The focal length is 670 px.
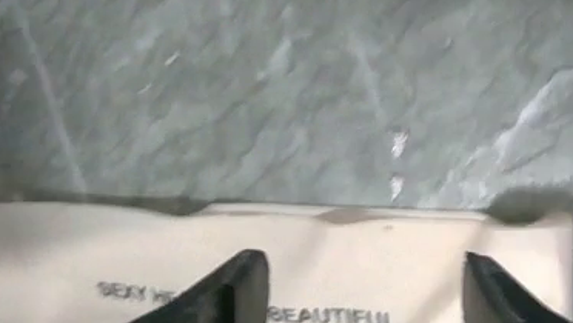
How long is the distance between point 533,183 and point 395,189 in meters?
0.044

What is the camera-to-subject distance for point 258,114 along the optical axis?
222 mm

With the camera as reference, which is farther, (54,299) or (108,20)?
(54,299)

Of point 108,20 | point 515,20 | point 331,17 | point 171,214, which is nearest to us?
point 515,20

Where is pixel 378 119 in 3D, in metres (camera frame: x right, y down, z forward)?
(0.029, -0.013, 0.204)

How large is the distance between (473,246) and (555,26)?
0.073m

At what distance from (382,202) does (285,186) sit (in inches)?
1.35

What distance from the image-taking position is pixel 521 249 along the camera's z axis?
195mm

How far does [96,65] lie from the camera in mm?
243

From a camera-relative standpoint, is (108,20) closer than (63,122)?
Yes

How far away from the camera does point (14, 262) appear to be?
304mm

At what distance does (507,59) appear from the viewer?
0.180m

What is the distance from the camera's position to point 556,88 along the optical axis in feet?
0.579

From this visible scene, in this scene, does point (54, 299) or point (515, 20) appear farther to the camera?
point (54, 299)

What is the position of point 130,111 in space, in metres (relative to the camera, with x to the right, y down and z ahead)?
(-0.053, -0.017, 0.244)

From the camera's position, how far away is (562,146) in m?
0.182

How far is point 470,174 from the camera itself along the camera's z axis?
198mm

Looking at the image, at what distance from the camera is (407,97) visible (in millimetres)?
197

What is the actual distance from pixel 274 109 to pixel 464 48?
0.214 feet

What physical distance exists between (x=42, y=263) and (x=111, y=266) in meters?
0.036

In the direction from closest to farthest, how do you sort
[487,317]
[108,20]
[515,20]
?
[487,317]
[515,20]
[108,20]

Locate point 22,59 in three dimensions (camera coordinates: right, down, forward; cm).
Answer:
(-9.2, -3.6, 25.5)

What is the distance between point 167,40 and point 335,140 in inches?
2.50
